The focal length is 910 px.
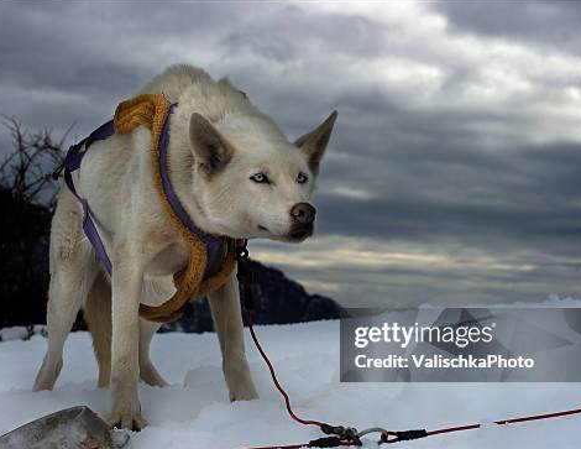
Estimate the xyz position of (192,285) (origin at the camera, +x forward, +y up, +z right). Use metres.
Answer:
(4.76, -0.32, -0.52)

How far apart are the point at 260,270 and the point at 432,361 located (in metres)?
5.09

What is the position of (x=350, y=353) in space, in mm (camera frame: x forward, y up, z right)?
(5280, -751, 350)

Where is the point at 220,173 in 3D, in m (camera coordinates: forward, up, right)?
(4.35, 0.24, -0.34)

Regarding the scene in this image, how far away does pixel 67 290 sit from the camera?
18.2 ft

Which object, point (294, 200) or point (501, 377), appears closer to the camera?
point (294, 200)

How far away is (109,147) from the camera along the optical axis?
5.13 metres

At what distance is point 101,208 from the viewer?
16.8 feet

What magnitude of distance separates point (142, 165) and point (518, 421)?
7.44 feet

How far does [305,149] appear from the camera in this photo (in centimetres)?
453

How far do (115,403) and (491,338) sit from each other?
2351 mm

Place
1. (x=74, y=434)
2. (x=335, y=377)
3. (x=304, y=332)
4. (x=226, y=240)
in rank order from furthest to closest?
(x=304, y=332)
(x=335, y=377)
(x=226, y=240)
(x=74, y=434)

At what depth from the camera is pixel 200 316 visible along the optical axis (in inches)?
500

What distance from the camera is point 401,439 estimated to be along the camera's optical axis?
3.99 meters

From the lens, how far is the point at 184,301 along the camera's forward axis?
492cm

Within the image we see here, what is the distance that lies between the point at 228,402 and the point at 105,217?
125cm

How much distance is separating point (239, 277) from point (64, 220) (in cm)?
136

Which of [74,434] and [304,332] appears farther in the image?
[304,332]

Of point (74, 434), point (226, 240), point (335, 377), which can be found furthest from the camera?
point (335, 377)

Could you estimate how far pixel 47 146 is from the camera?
10.1 m

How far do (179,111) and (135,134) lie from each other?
0.37m

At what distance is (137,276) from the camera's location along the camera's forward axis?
4702 millimetres

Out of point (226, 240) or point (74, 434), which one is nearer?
point (74, 434)
